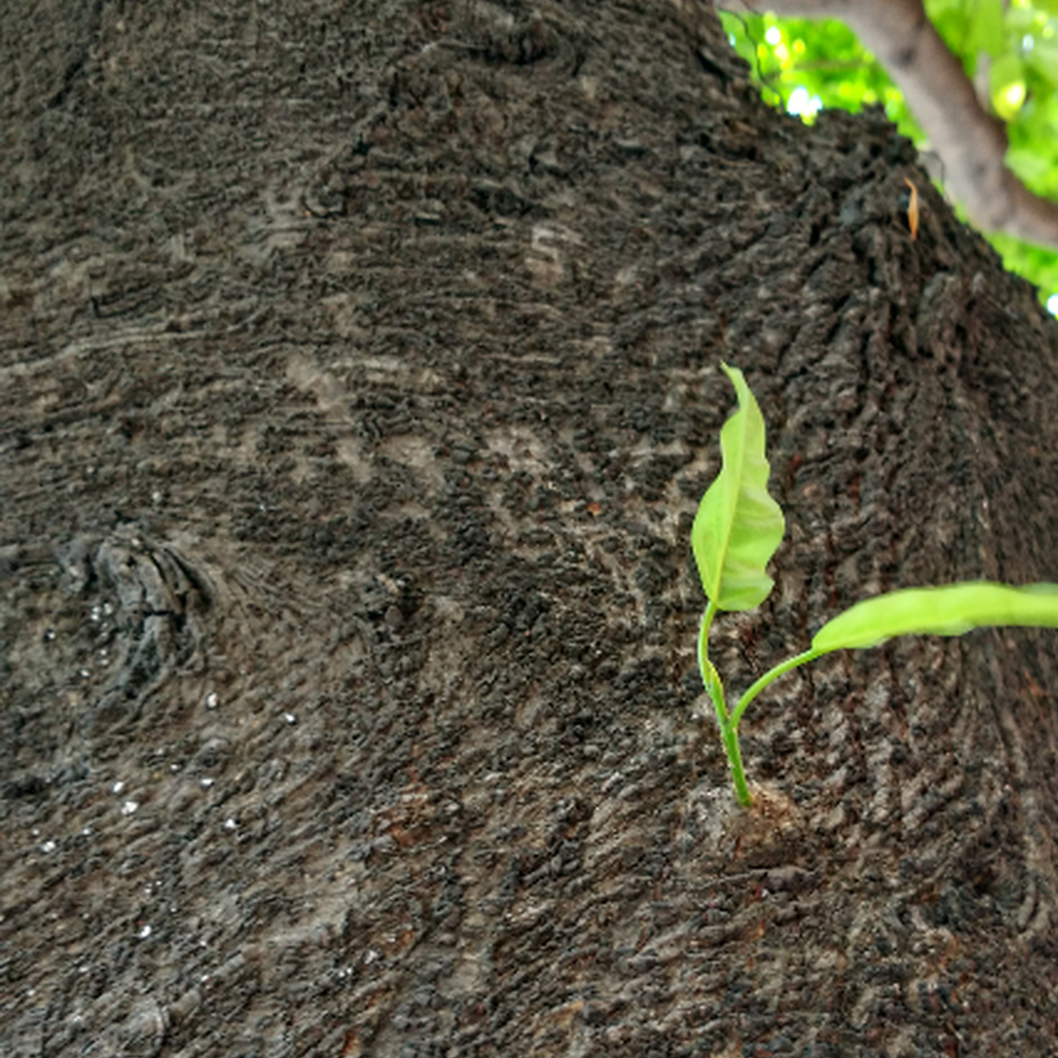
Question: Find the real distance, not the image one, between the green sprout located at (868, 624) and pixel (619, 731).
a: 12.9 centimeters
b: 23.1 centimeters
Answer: a

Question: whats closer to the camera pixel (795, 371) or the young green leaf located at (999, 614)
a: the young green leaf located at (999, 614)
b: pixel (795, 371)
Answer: a

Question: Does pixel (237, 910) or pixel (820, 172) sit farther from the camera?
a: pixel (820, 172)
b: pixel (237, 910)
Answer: a

